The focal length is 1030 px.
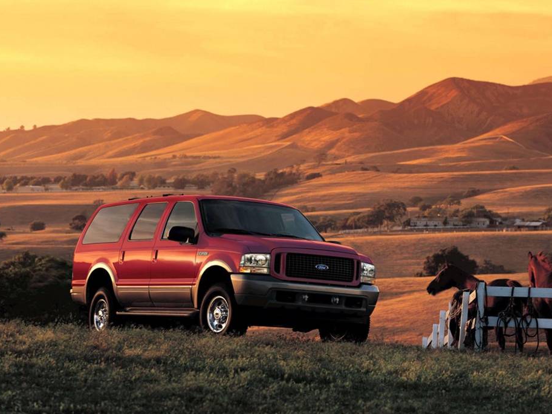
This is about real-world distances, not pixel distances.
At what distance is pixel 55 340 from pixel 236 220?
154 inches

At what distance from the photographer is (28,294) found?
49.5 meters

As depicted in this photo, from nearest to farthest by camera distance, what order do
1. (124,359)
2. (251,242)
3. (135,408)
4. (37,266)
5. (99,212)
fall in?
1. (135,408)
2. (124,359)
3. (251,242)
4. (99,212)
5. (37,266)

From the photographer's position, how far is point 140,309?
17.9 meters

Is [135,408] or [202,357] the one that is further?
[202,357]

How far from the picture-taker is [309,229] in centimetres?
1760

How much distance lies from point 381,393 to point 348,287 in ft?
17.0

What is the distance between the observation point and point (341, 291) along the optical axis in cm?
1608

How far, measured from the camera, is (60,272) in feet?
173

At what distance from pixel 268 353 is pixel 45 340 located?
3260mm

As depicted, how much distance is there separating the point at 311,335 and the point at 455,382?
32.9 m

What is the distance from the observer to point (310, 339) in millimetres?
16832

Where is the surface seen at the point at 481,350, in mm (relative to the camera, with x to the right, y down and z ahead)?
(3243, 2270, 16261)

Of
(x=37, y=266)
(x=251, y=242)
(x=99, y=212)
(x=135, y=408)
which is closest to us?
(x=135, y=408)

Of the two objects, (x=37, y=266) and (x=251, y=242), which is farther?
(x=37, y=266)

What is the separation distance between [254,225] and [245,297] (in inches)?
74.9

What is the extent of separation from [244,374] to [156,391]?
122cm

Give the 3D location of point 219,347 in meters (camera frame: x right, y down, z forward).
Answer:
(-0.74, 1.87, 13.60)

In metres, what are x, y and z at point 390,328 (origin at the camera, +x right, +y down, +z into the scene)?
(5.06, 5.38, 45.56)

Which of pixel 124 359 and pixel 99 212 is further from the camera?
pixel 99 212

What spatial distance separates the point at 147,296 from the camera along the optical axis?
17.5 meters

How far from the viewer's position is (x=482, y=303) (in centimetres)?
1691

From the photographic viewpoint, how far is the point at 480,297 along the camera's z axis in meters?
16.8
